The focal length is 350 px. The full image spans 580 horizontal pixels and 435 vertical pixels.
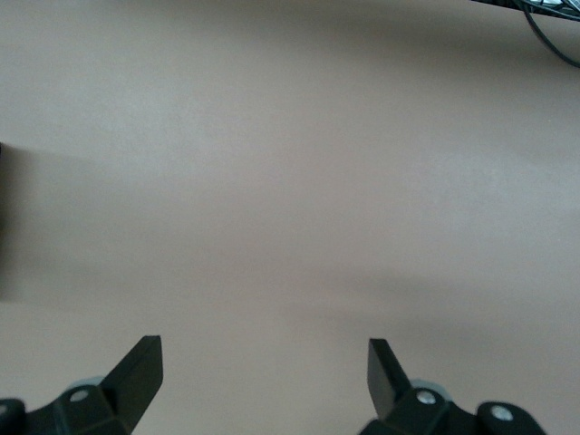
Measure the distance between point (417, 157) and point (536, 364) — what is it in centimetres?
40.4

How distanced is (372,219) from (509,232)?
22.5cm

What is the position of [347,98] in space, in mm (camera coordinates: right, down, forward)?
(86, -188, 545)

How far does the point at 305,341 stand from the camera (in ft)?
1.895

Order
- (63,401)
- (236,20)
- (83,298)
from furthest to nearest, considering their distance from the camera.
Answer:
(83,298), (236,20), (63,401)

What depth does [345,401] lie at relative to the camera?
587mm

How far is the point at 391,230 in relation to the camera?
56.3cm

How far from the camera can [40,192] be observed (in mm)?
555

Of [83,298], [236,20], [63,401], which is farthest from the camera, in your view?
[83,298]

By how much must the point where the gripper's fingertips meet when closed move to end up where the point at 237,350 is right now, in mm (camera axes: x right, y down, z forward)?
(-79, 157, 414)

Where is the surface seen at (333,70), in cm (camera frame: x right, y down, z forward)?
(6.5, -23.1, 54.2)

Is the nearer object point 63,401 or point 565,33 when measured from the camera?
point 63,401

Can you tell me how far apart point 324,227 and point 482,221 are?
255 mm

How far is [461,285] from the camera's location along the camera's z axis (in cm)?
57.1

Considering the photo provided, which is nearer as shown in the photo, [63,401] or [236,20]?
[63,401]

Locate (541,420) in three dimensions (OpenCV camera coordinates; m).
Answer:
(0.423, 0.343, 0.591)

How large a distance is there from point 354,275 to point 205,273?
242mm

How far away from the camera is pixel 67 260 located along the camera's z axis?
0.564m

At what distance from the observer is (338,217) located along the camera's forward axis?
1.839 feet

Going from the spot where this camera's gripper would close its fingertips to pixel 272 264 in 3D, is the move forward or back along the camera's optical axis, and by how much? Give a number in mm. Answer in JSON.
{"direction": "forward", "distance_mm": 402}

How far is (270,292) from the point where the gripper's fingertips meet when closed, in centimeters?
41.1

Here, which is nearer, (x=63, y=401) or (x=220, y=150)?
(x=63, y=401)

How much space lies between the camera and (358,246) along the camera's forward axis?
1.853 ft

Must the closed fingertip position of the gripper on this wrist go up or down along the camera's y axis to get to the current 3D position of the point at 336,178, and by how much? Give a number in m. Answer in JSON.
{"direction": "up", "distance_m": 0.123}

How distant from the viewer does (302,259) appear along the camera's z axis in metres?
0.566

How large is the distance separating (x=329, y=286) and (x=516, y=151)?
1.206 feet

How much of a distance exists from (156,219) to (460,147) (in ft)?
1.633
